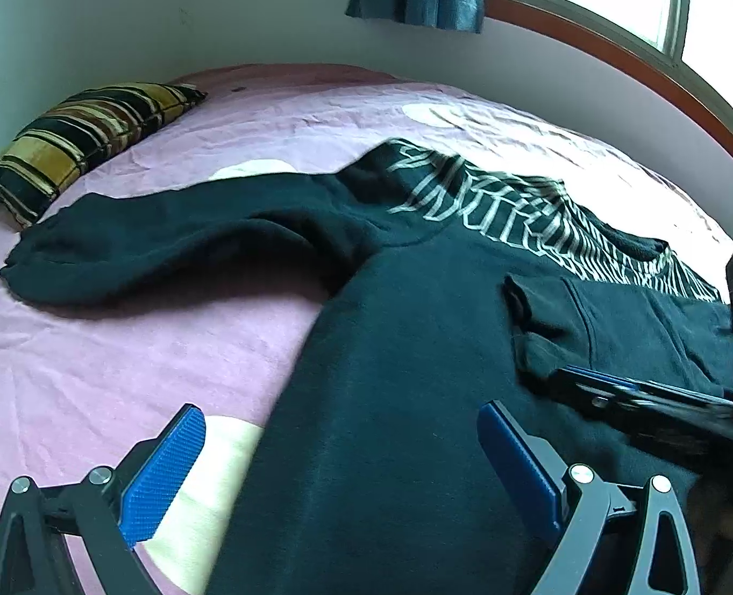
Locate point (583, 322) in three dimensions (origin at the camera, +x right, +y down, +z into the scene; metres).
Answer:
(0.170, 0.017, 0.218)

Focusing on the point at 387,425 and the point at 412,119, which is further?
the point at 412,119

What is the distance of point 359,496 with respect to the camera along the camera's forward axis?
0.430 feet

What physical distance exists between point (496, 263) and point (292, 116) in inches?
14.44

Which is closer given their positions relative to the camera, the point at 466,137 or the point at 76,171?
the point at 76,171

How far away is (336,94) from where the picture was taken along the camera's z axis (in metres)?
0.51

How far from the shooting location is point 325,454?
0.14 meters

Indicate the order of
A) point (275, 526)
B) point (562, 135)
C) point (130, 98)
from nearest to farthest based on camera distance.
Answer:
1. point (275, 526)
2. point (130, 98)
3. point (562, 135)

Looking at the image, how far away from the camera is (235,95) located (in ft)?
1.62

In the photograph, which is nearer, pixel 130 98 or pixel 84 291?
pixel 84 291

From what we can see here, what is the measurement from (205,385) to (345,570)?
0.12 meters

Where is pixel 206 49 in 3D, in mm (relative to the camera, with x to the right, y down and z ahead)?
(-454, -750, 695)

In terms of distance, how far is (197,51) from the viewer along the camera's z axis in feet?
2.29

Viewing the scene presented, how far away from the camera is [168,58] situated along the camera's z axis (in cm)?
68.0

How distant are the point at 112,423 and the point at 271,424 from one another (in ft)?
0.32

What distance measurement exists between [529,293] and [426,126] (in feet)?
1.12

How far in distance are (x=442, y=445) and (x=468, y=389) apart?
3.7 centimetres

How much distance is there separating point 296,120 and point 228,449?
1.429 feet

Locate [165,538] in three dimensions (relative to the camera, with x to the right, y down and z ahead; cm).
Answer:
(-9.8, 12.0, 11.0)

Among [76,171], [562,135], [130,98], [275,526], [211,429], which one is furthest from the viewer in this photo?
[562,135]

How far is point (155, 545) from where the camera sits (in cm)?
10.5

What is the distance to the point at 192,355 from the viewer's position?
6.92 inches

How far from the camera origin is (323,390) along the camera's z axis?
0.16 metres
